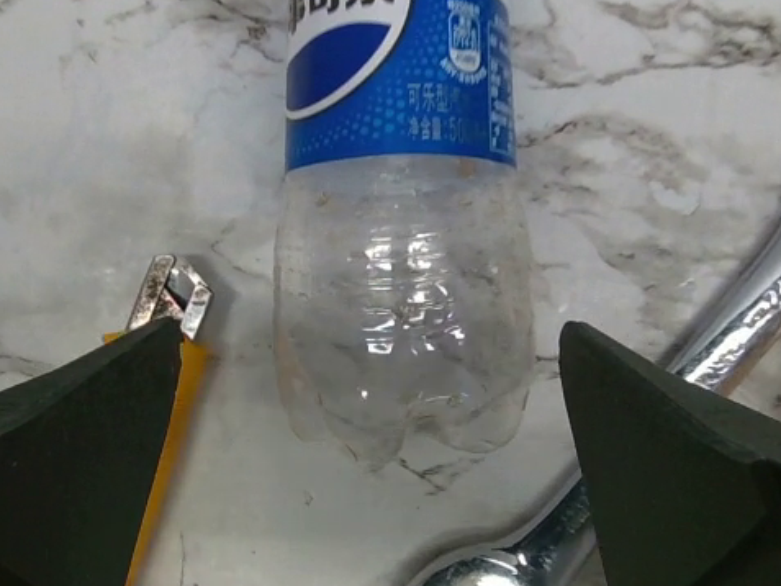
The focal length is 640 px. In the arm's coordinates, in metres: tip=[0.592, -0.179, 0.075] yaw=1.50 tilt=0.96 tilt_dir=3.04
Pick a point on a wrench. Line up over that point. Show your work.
Wrench: pixel (511, 581)
Spot straight below the gripper: (370, 330)
Gap right in the picture ≈ 0.040 m
Gap up in the picture ≈ -0.073 m
Picture right, in the arm's axes = (cos(yaw), sin(yaw)) = (cos(1.50), sin(1.50)) = (0.071, 0.997)
Picture up, in the arm's axes = (-sin(yaw), cos(yaw)) = (-0.997, 0.071)
Move = gap right × picture right + gap up × picture up = 0.040 × (0.071, 0.997) + (-0.073) × (-0.997, 0.071) = (0.076, 0.035) m
Target = tip + move = (0.592, -0.179) + (0.076, 0.035) = (0.668, -0.144) m
Distance to move = √(0.076² + 0.035²) = 0.084 m
Lined up before moving (within 0.02 m)? 0.084 ≥ 0.02, so no
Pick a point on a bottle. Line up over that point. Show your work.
Bottle: pixel (401, 279)
Spot straight below the gripper: (370, 330)
Gap right in the picture ≈ 0.007 m
Gap up in the picture ≈ 0.014 m
Picture right, in the arm's axes = (cos(yaw), sin(yaw)) = (cos(1.50), sin(1.50)) = (0.071, 0.997)
Picture up, in the arm's axes = (-sin(yaw), cos(yaw)) = (-0.997, 0.071)
Move = gap right × picture right + gap up × picture up = 0.007 × (0.071, 0.997) + 0.014 × (-0.997, 0.071) = (-0.013, 0.008) m
Target = tip + move = (0.592, -0.179) + (-0.013, 0.008) = (0.579, -0.171) m
Distance to move = √((-0.013)² + 0.008²) = 0.015 m
Lined up before moving (within 0.02 m)? 0.015 < 0.02, so yes
